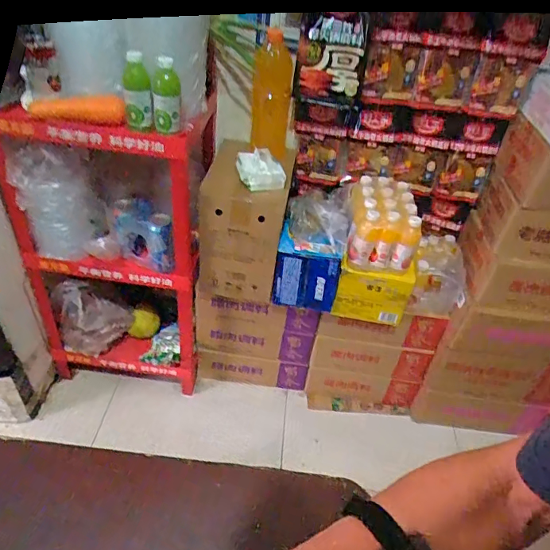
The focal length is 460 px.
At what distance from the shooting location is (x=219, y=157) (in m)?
1.140

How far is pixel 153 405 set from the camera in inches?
57.18

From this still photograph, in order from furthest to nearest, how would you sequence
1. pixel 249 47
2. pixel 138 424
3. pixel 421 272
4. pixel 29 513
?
pixel 138 424, pixel 421 272, pixel 249 47, pixel 29 513

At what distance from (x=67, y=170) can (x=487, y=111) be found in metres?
0.980

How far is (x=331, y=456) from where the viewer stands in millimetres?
1444

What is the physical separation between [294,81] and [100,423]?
1105 mm

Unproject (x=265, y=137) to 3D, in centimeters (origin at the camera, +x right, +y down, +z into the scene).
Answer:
(-2.4, -36.2, 121.5)

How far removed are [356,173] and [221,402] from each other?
2.742 feet

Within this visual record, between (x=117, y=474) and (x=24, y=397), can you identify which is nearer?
(x=117, y=474)

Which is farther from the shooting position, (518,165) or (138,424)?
(138,424)

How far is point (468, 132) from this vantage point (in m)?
1.115

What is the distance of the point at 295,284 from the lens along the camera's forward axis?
1.241m

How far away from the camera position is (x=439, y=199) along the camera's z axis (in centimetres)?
126.1

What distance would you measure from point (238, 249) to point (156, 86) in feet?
1.391

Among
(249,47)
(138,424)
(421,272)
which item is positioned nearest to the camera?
(249,47)

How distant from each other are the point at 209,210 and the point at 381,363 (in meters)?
0.772

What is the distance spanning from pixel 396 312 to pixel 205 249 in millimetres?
544

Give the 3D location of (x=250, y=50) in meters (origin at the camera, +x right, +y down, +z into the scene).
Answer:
(-0.057, -0.527, 1.080)

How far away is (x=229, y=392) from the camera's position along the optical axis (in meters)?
1.519

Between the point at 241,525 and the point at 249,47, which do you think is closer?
the point at 241,525

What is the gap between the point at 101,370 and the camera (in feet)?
4.827

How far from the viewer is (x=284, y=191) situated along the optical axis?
112.5cm

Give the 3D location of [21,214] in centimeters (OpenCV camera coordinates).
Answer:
(-60.4, -14.5, 109.4)
